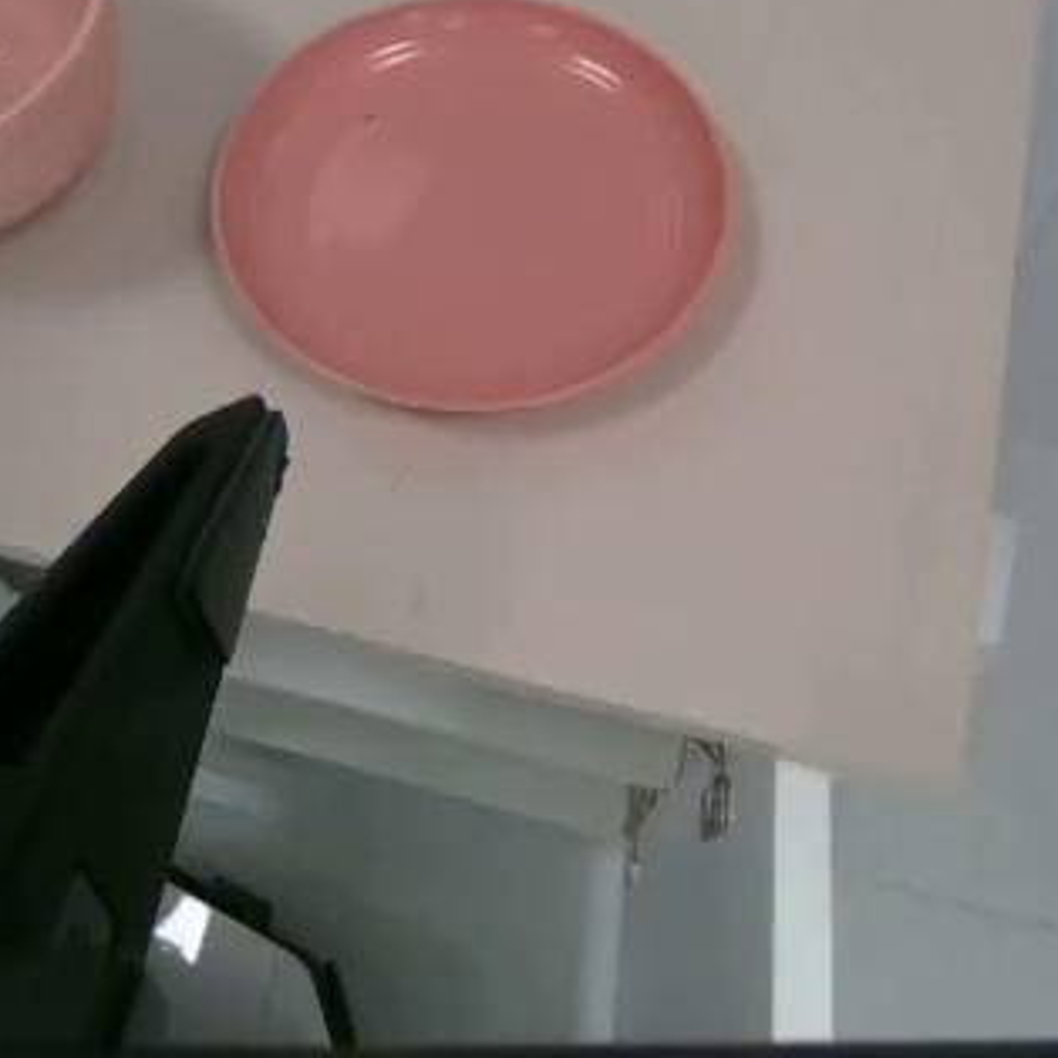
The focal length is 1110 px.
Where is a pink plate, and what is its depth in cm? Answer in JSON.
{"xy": [473, 180], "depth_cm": 38.1}
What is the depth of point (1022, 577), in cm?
107.8
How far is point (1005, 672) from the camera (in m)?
1.061
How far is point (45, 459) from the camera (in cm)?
33.4
